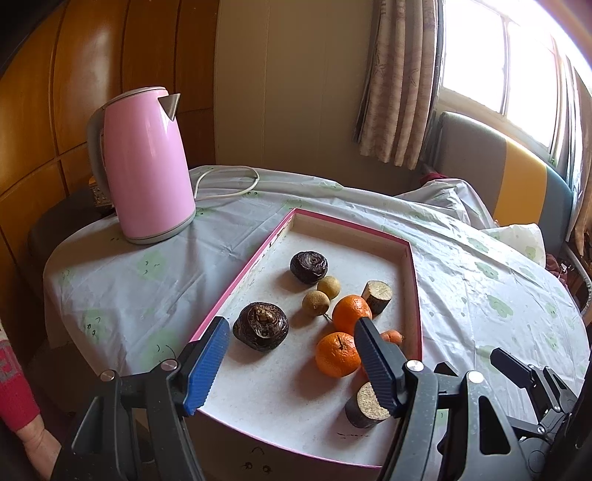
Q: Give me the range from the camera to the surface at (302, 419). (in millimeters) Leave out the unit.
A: 146
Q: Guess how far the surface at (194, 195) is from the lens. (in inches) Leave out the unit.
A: 17.3
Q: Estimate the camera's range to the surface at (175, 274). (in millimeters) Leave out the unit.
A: 264
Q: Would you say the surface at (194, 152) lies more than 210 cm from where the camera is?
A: no
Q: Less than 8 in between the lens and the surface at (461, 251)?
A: no
